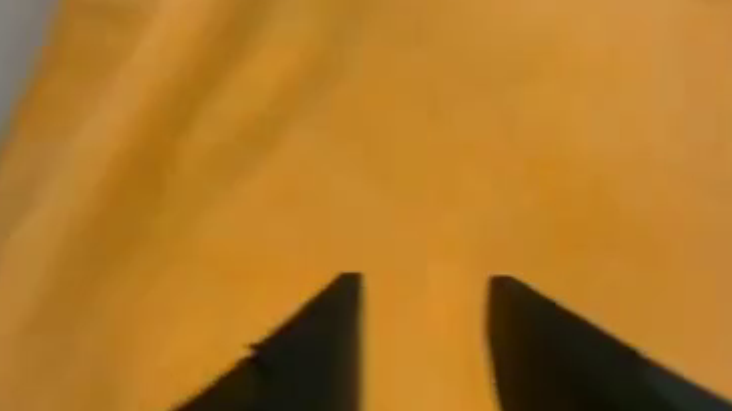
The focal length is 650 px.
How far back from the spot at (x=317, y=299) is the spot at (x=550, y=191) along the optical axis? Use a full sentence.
The camera's distance to the spot at (x=550, y=191) is greater than its distance to the spot at (x=317, y=299) by 151 mm.
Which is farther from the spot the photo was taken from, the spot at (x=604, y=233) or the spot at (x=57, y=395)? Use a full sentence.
Out of the spot at (x=604, y=233) and the spot at (x=57, y=395), the one further from the camera is the spot at (x=604, y=233).
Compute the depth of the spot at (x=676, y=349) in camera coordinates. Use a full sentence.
The camera sees the spot at (x=676, y=349) at a depth of 238 mm.
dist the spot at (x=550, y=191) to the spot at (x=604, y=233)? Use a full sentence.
The actual distance between the spot at (x=550, y=191) and the spot at (x=604, y=233) is close to 26 mm.
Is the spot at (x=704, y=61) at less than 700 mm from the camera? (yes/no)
yes
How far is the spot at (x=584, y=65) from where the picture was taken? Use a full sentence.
The camera is separated from the spot at (x=584, y=65) by 273 mm.
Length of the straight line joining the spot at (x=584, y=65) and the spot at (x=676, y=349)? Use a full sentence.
Between the spot at (x=584, y=65) and the spot at (x=676, y=349), the distance is 120 mm.
